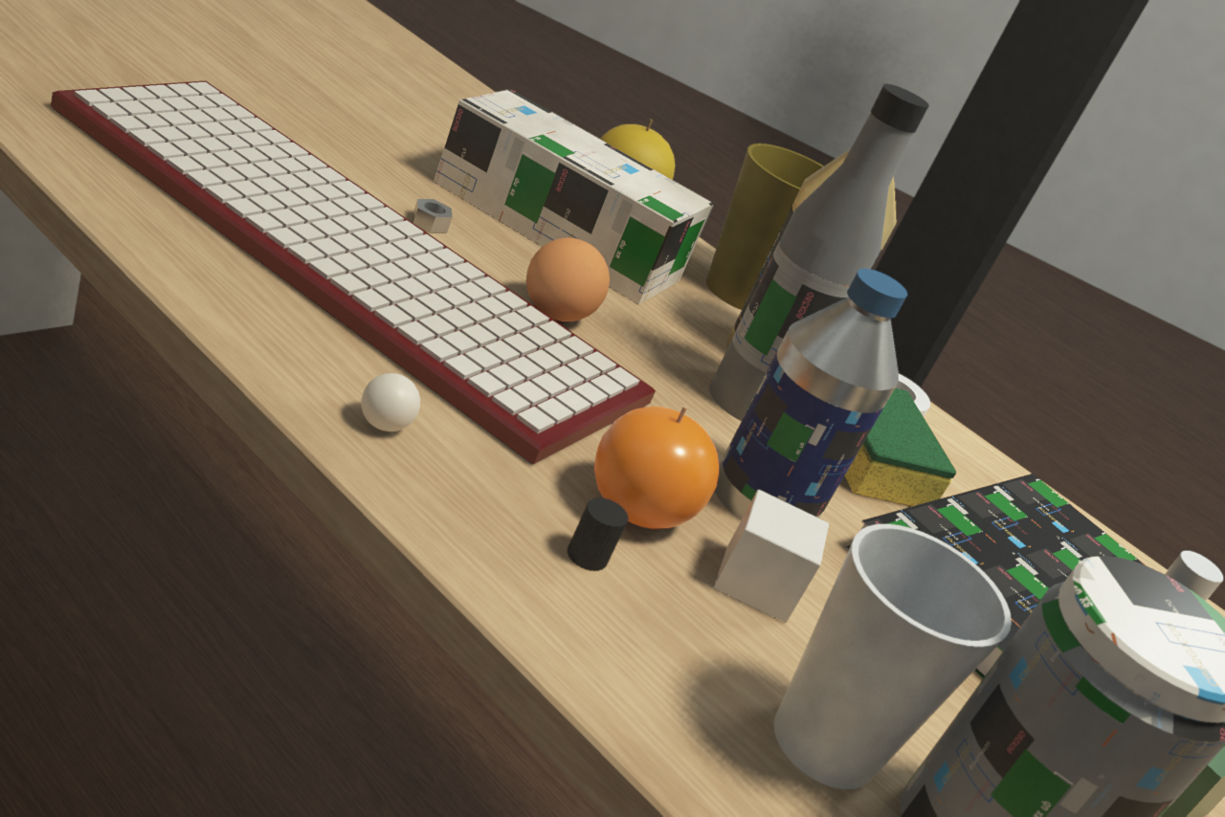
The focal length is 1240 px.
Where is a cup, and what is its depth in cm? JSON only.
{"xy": [886, 654], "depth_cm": 52.2}
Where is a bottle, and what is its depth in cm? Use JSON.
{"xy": [816, 401], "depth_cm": 68.3}
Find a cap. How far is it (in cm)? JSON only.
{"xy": [597, 534], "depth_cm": 62.6}
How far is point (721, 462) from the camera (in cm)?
75.0
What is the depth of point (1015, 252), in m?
3.880
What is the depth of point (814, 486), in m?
0.712
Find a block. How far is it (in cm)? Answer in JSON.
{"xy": [772, 556], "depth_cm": 64.6}
